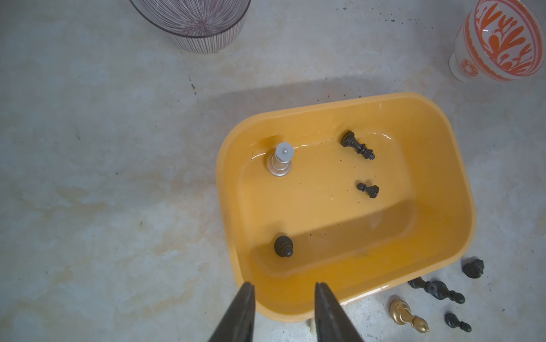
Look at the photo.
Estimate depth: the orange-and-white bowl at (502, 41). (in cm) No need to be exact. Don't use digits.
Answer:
twenty-eight centimetres
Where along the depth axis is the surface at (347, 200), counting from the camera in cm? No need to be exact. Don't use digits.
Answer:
twenty-three centimetres
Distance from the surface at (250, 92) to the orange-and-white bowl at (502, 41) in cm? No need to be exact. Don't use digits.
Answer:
thirty-seven centimetres
